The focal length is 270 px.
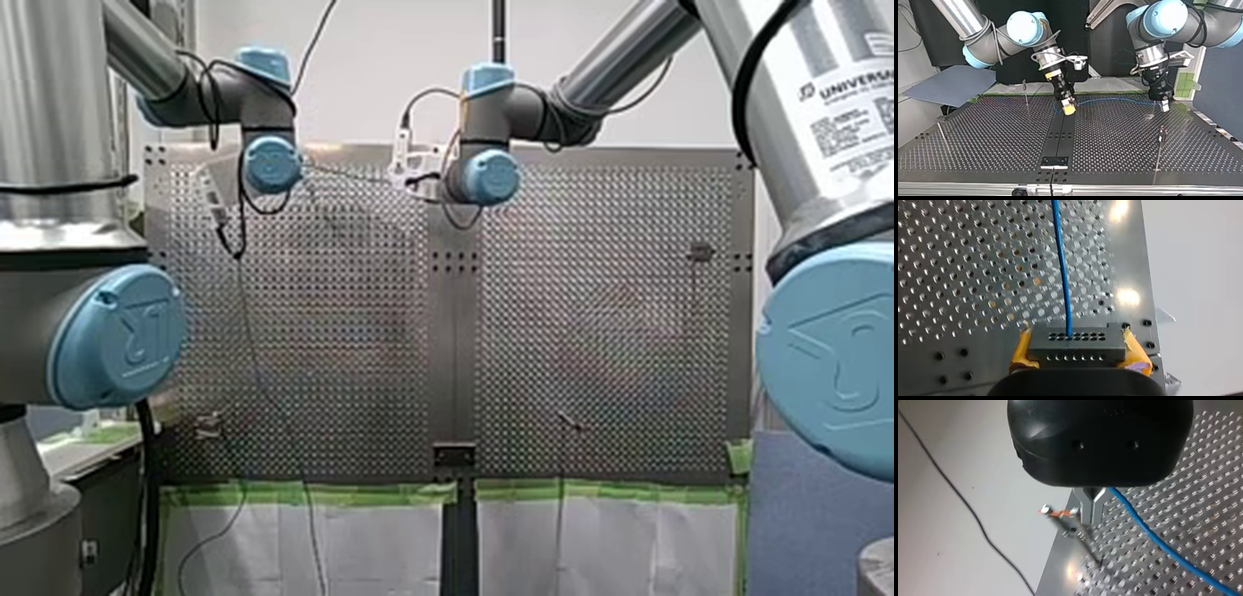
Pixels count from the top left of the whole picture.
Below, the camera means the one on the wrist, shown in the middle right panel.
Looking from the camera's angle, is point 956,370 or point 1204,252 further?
point 1204,252

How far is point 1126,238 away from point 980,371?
0.839 feet

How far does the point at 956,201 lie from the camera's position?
0.336m

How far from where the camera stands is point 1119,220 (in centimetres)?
35.6

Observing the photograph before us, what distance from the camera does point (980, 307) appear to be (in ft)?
1.124

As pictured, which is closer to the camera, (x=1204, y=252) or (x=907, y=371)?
(x=907, y=371)

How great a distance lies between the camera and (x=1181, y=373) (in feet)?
1.321

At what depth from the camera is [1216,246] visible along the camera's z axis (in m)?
0.383

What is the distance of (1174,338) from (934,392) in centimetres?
33.4

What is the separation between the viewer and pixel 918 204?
1.089 ft

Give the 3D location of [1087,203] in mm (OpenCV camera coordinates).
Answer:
(23, -123, 351)

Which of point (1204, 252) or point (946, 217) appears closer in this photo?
point (946, 217)

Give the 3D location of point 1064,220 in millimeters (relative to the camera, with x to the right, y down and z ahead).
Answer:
(-7, -101, 350)

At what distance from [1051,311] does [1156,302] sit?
15.1cm

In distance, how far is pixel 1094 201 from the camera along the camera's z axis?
1.154 ft

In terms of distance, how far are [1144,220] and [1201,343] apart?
0.200 metres

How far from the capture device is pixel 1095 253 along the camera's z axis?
0.354 meters
